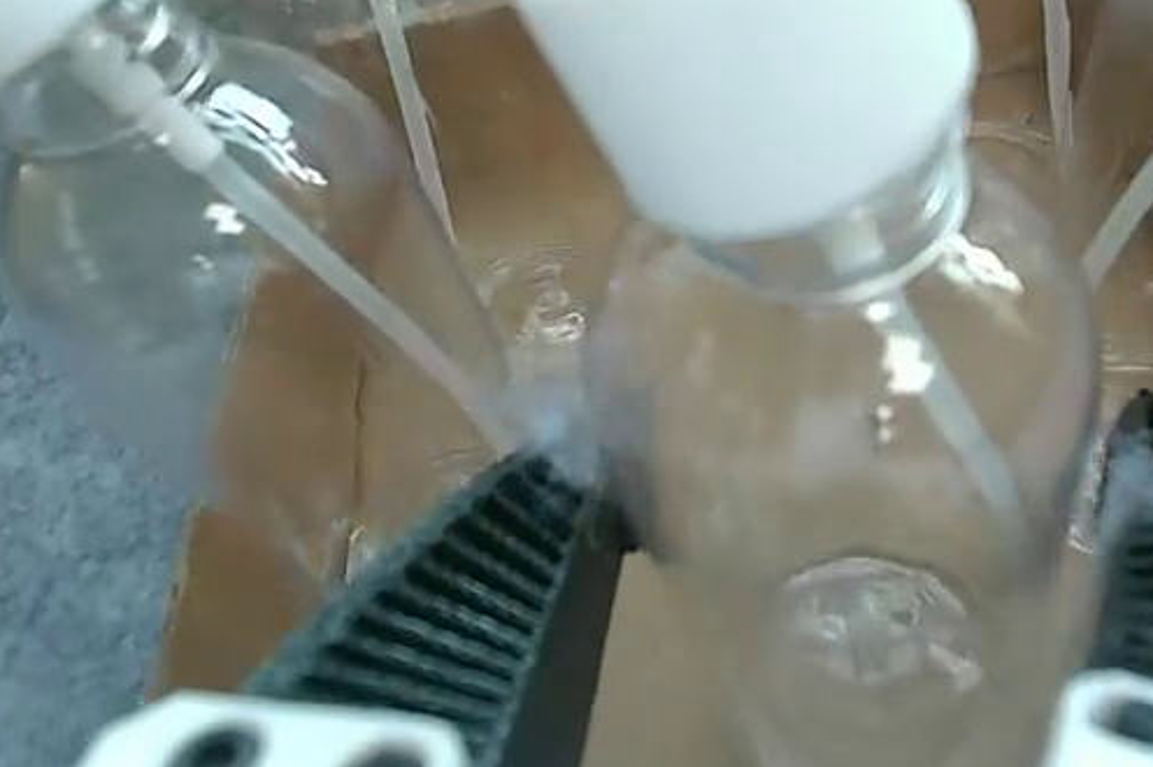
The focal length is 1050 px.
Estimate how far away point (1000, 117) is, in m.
0.210
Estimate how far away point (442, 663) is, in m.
0.089
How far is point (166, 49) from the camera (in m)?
0.096
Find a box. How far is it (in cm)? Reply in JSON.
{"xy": [661, 756], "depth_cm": 14.6}
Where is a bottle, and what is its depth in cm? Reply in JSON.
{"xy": [196, 338], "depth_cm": 11.0}
